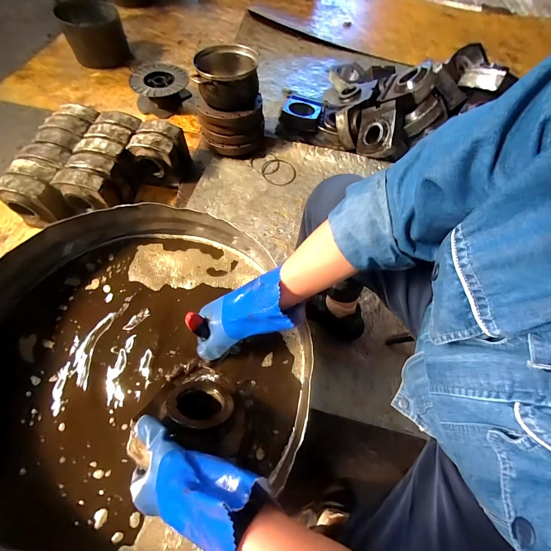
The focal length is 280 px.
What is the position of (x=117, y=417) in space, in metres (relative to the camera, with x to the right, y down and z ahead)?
(-0.264, 0.238, 0.473)

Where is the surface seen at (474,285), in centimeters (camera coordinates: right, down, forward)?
(15.7, 0.8, 22.4)

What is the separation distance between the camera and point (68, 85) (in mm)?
1412

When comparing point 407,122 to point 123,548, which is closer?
point 123,548

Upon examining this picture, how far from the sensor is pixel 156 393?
1.602ft

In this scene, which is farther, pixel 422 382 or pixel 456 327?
pixel 422 382

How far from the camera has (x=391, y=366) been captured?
0.816 metres

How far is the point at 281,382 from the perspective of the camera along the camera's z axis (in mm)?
517

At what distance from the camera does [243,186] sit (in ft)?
3.606

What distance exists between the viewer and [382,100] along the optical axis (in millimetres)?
1138

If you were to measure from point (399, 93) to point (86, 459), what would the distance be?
1.418 meters

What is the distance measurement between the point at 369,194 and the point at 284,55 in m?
1.690

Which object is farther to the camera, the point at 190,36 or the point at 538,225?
the point at 190,36

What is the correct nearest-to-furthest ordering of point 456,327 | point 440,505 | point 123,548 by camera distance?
point 456,327, point 440,505, point 123,548

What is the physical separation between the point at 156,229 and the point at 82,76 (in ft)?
4.635

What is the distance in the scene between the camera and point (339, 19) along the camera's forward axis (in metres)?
1.825

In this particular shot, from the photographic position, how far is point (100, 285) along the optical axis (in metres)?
0.582

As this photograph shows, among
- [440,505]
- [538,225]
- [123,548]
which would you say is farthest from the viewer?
[123,548]

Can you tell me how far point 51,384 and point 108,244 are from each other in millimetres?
286

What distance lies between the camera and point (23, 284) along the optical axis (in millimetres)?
539

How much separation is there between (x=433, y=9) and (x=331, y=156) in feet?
4.652

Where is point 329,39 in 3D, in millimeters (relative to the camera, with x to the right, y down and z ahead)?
(326, -1412, 1696)

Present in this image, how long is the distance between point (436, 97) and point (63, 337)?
142.4 centimetres
